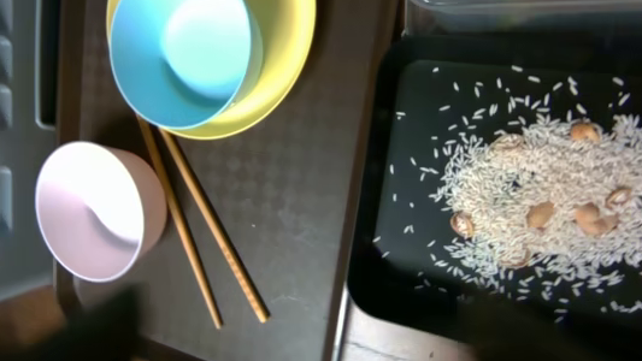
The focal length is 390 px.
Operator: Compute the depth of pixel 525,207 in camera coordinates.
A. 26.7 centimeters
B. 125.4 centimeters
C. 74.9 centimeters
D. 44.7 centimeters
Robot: A. 26.7 centimeters
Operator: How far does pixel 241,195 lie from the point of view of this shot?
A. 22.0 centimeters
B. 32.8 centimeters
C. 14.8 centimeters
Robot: B. 32.8 centimeters
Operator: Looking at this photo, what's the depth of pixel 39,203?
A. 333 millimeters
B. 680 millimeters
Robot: A. 333 millimeters
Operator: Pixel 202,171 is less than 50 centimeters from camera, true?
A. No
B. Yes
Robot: B. Yes
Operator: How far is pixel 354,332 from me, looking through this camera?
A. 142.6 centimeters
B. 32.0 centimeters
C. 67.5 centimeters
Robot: B. 32.0 centimeters
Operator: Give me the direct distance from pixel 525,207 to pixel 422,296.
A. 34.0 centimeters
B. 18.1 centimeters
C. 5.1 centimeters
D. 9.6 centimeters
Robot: D. 9.6 centimeters
